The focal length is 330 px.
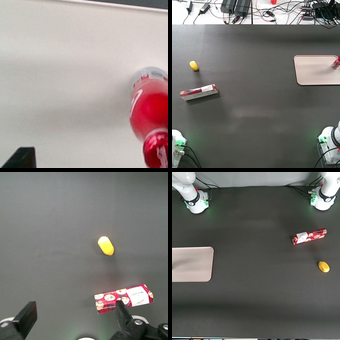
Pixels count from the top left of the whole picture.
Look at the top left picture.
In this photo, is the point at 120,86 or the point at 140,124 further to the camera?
the point at 120,86

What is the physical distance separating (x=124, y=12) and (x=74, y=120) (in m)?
0.154

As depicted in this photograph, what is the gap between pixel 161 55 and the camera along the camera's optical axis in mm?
408

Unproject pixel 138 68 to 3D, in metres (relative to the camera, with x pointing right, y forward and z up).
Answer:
(0.070, 0.416, 0.020)

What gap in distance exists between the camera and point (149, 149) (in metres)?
0.251

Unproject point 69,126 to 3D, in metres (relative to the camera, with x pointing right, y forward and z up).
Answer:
(-0.016, 0.447, -0.053)

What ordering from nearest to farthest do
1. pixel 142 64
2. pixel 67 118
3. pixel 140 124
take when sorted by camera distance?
pixel 140 124, pixel 142 64, pixel 67 118

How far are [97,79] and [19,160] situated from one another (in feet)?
0.958

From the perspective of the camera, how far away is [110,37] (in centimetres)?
41.0

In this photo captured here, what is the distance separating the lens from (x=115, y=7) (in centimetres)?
39.9

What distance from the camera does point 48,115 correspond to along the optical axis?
446mm

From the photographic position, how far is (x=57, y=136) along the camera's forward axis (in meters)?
0.453

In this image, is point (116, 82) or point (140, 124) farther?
point (116, 82)

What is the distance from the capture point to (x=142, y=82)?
37.9 centimetres

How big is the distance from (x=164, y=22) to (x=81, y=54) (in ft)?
0.366

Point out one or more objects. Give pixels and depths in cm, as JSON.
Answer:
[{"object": "coke bottle", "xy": [156, 116], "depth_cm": 28.0}, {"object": "tray", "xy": [2, 90], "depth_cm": 44.5}]

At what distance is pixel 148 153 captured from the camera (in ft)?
0.825

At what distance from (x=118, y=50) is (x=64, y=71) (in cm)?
7.3
